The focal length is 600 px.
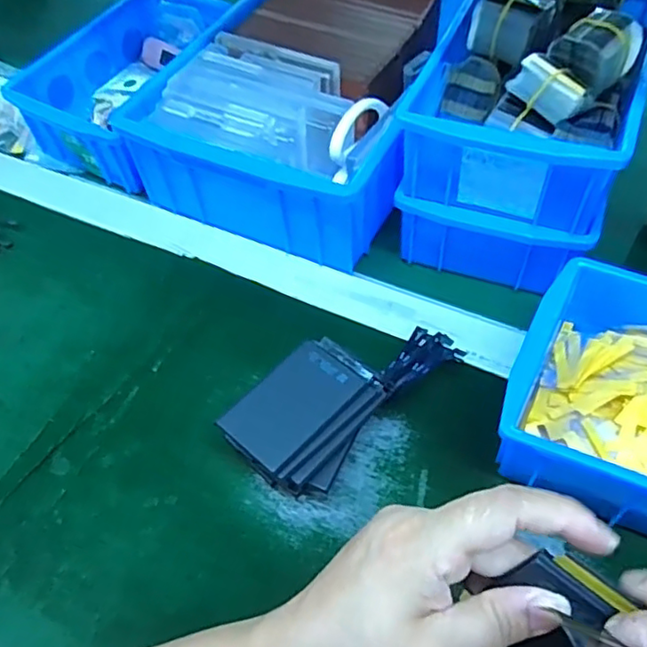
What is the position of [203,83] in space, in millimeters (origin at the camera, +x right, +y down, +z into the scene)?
(-93, -181, 492)

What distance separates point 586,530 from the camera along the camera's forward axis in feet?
0.66

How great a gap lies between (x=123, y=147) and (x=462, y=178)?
268 mm

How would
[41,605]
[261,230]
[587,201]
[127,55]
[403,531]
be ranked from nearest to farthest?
1. [403,531]
2. [41,605]
3. [587,201]
4. [261,230]
5. [127,55]

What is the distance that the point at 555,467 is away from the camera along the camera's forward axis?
31.5 cm

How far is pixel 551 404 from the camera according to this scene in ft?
1.16

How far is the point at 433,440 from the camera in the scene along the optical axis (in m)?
0.37

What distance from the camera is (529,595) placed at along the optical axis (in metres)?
0.20

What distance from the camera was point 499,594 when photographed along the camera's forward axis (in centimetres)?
20.6

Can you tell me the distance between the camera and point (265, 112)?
1.520ft

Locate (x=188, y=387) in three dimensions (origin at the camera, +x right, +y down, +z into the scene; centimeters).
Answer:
(-9.1, 4.5, 40.1)

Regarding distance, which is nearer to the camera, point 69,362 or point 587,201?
point 587,201

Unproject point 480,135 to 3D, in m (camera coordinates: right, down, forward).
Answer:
(0.092, -0.107, 0.373)

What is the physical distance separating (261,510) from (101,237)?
0.921ft

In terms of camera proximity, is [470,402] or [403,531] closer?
[403,531]

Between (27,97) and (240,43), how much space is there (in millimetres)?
190

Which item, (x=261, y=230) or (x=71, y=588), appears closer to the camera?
(x=71, y=588)

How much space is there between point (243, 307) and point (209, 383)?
6.6 cm

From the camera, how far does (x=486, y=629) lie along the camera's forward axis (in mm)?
196

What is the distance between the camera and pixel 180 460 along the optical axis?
1.212ft

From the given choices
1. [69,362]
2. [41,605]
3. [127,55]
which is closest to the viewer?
[41,605]

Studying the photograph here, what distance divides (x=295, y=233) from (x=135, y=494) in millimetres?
219

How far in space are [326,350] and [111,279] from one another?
21.1cm
